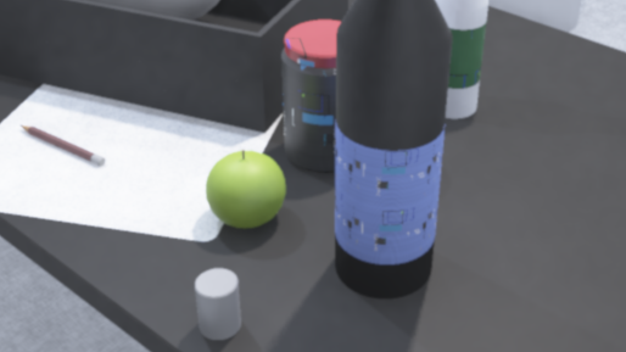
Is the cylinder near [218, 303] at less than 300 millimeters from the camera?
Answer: no
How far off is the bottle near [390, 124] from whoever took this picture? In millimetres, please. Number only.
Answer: 614
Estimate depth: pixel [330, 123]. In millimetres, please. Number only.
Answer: 828
